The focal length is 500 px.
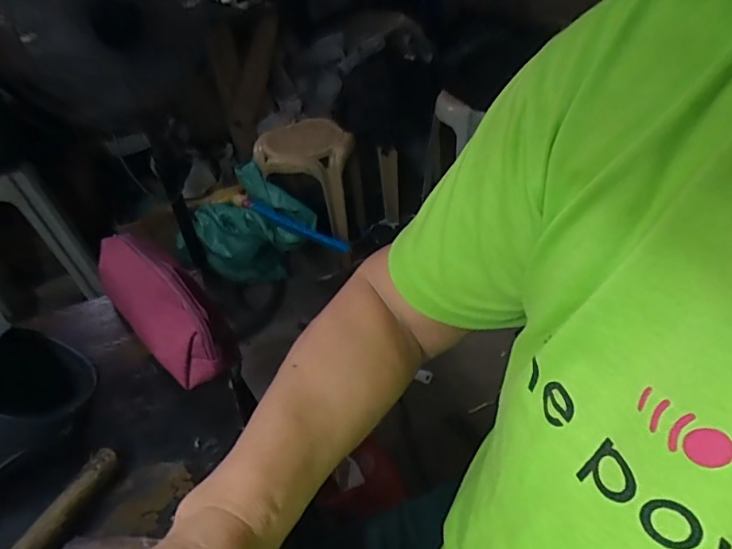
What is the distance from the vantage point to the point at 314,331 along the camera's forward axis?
340 millimetres

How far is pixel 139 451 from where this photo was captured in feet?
1.33

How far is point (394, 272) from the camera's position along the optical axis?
0.32 m

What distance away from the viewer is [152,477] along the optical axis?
39.1 centimetres

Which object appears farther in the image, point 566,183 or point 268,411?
point 268,411

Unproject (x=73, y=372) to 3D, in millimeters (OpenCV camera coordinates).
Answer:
(-238, 80, 406)

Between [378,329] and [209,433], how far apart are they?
0.18m

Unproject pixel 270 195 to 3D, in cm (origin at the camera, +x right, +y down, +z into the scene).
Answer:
(-29.0, -24.0, 150.7)

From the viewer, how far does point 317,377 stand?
1.043 feet

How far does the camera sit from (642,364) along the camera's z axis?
0.622 ft

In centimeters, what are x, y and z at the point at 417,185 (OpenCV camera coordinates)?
(19.1, -33.1, 185.8)

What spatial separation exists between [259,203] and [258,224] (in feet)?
0.23

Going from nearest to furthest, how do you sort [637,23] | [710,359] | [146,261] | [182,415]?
[710,359] → [637,23] → [182,415] → [146,261]

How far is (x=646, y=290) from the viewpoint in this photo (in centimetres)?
18.7

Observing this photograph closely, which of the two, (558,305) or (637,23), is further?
(558,305)

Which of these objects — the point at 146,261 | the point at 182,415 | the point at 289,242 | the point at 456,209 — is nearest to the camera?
the point at 456,209

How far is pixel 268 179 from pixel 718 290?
4.666ft

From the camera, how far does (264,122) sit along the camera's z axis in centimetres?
183.0

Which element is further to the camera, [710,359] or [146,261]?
[146,261]

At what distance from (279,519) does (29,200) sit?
5.152 feet

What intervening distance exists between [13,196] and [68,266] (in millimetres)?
261

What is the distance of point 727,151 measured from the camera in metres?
0.17

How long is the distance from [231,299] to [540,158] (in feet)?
4.83
